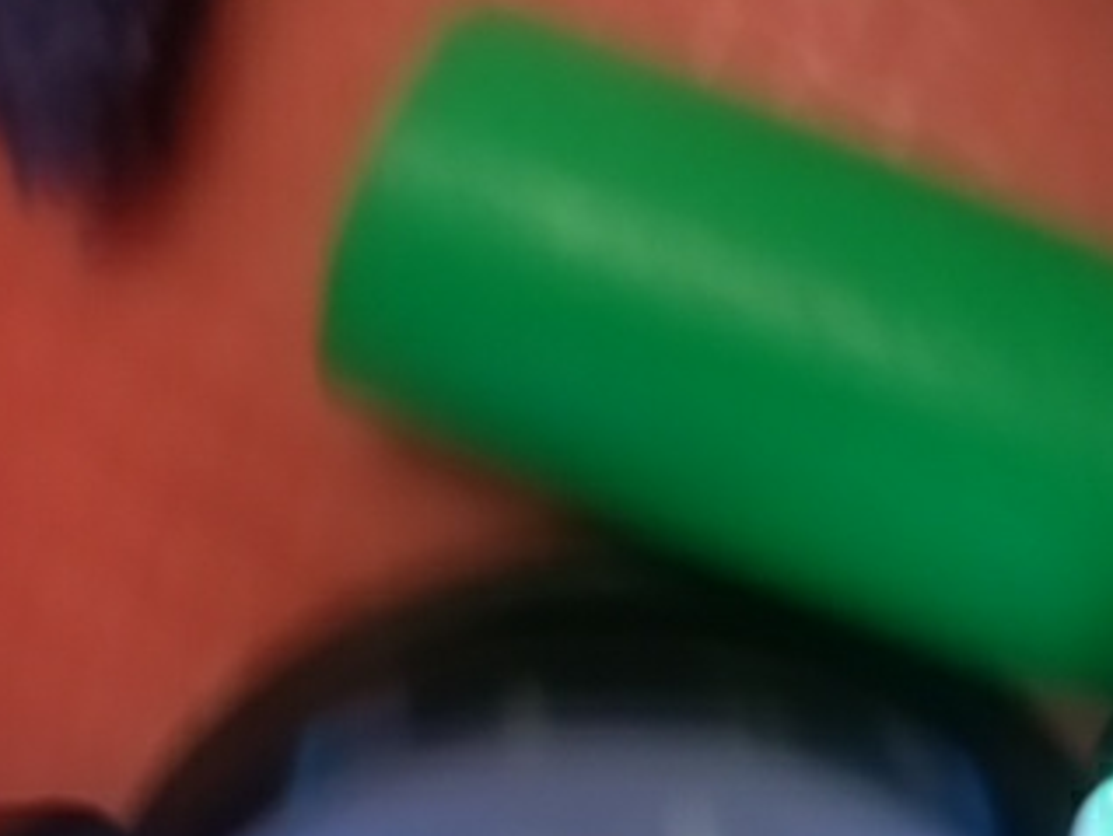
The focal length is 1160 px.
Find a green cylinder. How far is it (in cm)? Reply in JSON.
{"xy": [841, 404], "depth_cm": 7.0}
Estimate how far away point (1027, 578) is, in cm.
7.1
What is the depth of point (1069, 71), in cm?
9.6
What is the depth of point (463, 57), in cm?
7.0
